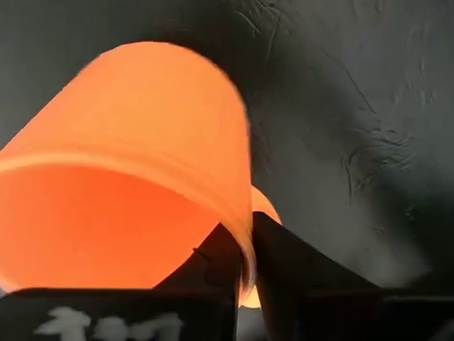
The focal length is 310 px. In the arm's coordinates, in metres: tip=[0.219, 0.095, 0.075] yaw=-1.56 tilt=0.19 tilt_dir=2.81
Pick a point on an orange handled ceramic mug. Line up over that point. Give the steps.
Orange handled ceramic mug: at (31, 214)
Where the gripper would land: (242, 134)
Offset right in the picture ≈ -0.080 m
Offset up in the picture ≈ 0.000 m
Picture right, in the arm's axes = (cos(yaw), sin(yaw)) = (cos(-1.56), sin(-1.56)) = (0.011, -1.000)
Picture up, in the arm's axes = (-sin(yaw), cos(yaw)) = (1.000, 0.011)
Move = offset right × picture right + offset up × picture up = -0.080 × (0.011, -1.000) + 0.000 × (1.000, 0.011) = (-0.001, 0.080) m
New position = tip + move = (0.219, 0.095) + (-0.001, 0.080) = (0.218, 0.175) m
Length of the move = √((-0.001)² + 0.080²) = 0.080 m
Lined up before the move (within 0.02 m)? 0.080 ≥ 0.02, so no
